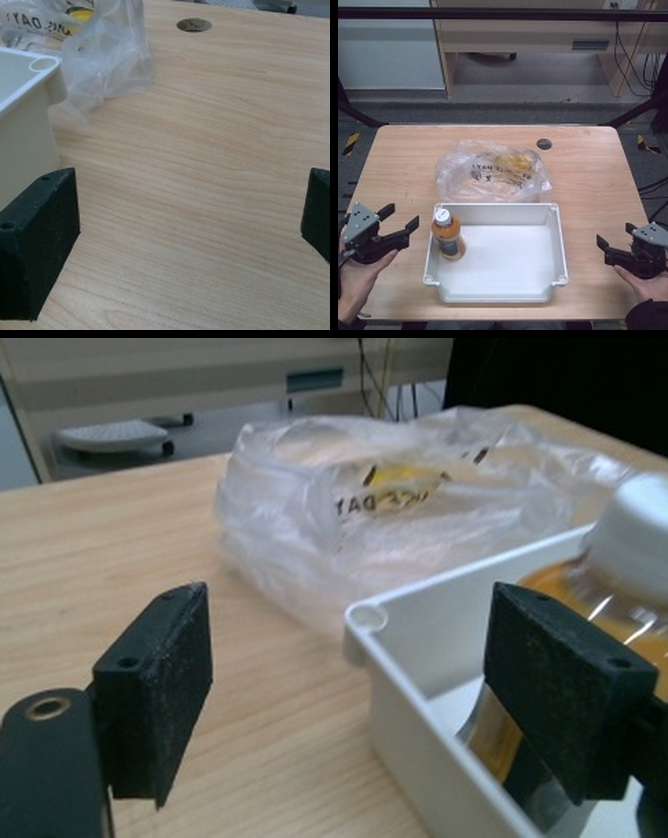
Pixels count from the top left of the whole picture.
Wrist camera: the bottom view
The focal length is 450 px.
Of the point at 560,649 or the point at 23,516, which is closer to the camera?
the point at 560,649

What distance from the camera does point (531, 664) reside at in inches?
3.41

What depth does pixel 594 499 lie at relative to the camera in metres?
0.364

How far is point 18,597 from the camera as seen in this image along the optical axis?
30.6 cm

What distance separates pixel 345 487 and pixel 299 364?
127.4 cm

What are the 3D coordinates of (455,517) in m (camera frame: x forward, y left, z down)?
(0.243, -0.064, -0.037)

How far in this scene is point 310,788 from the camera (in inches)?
8.66

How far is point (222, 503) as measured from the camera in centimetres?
27.4

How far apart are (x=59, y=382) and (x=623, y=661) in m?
1.466

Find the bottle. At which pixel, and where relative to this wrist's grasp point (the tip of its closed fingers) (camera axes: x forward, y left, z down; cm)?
(662, 588), offset (-0.2, -7.6, -0.7)

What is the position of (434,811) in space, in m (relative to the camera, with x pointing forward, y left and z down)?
(0.196, -0.043, 0.096)

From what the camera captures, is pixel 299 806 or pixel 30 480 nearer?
pixel 299 806

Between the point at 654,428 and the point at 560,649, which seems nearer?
the point at 560,649

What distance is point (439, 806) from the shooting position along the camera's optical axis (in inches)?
7.47

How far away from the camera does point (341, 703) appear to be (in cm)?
26.0

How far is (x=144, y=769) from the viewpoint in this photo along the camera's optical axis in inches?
2.74

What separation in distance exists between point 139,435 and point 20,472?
61.0 centimetres

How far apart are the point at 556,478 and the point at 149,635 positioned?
38.5 centimetres
